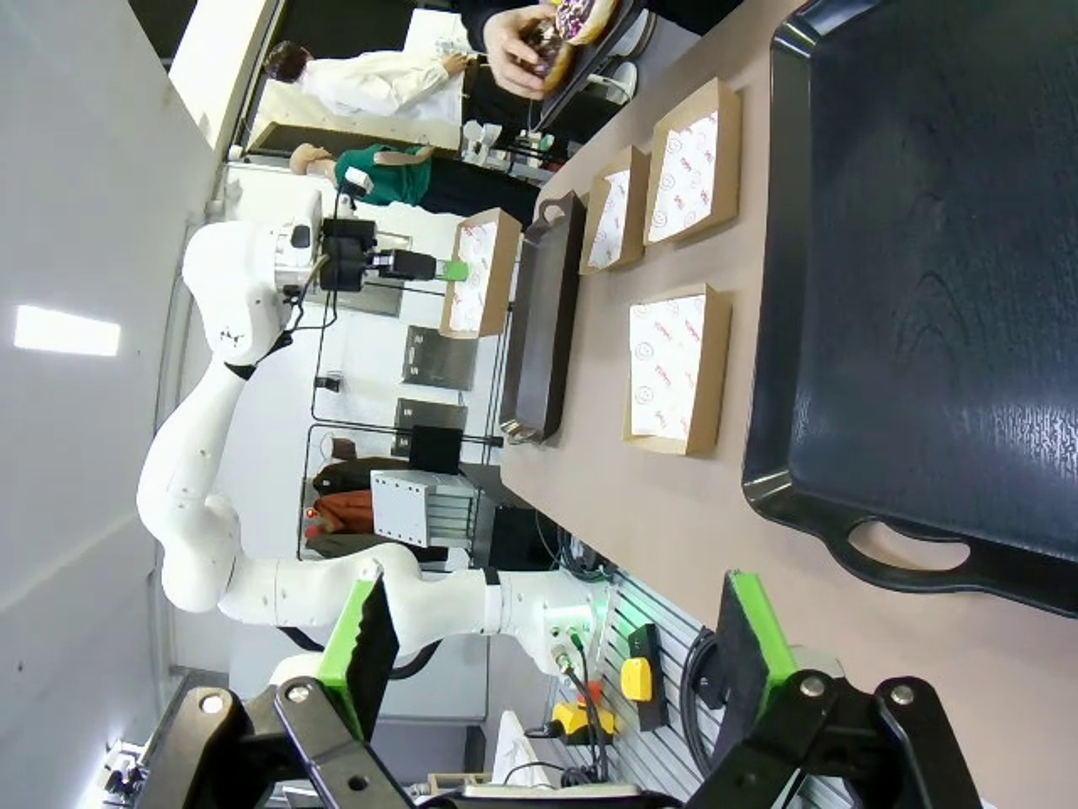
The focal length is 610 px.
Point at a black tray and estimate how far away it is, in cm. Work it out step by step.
Pixel: (544, 378)
Endpoints: (527, 440), (558, 199)
Apparent size = √((558 - 527)² + (440 - 199)²) = 243 px
Physical size ≈ 41.8 cm
Depth = focal length · physical size / apparent size = 610 · 41.8 / 243 = 104.9 cm
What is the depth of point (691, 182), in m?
0.538
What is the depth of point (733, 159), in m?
0.494
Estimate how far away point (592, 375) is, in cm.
79.0
